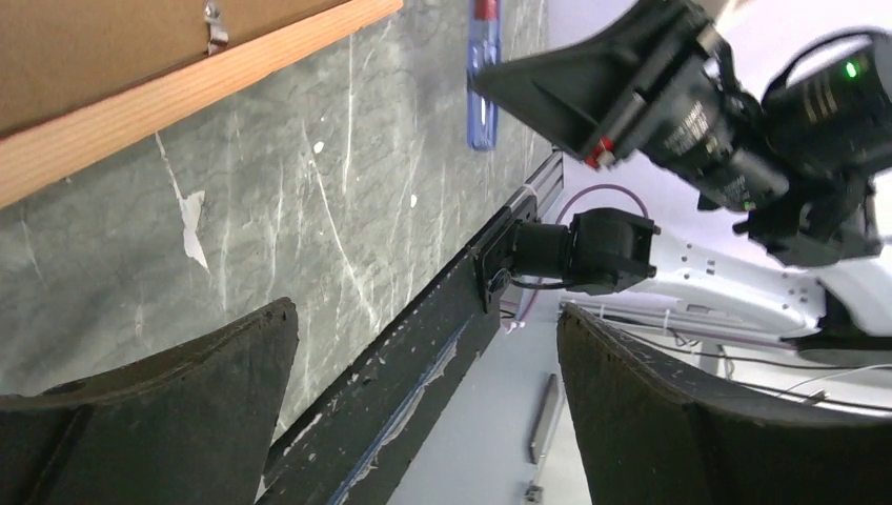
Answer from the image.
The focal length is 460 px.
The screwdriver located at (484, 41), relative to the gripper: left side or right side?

right

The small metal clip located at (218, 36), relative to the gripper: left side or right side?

left

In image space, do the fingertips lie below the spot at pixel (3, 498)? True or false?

false

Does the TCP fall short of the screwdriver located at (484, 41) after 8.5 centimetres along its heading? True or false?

true

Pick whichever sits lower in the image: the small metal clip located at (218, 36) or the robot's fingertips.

the robot's fingertips

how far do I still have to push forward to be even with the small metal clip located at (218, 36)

9.1 centimetres

